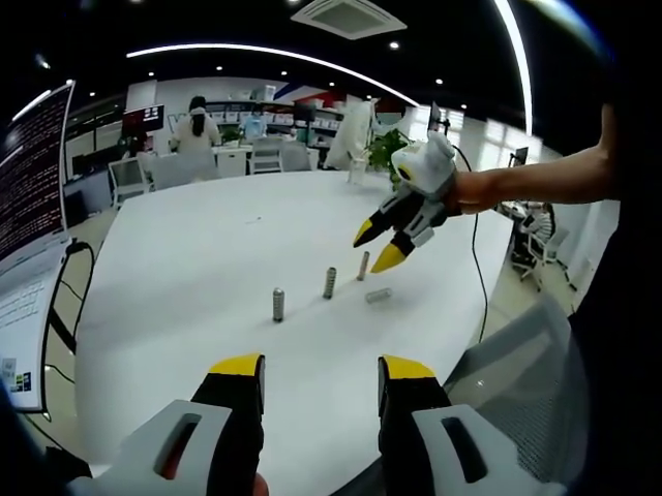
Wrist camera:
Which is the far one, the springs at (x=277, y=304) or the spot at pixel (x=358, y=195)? spot at pixel (x=358, y=195)
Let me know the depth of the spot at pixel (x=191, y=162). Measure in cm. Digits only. 107.6
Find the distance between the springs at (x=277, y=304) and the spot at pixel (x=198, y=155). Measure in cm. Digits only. 133.2
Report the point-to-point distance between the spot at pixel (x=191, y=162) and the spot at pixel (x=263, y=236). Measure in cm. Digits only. 102.4
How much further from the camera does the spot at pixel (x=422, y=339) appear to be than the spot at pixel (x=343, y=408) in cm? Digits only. 9.7
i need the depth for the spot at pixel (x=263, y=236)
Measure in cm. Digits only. 51.9
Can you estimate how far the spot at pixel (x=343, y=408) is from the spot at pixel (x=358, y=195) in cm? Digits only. 87.8
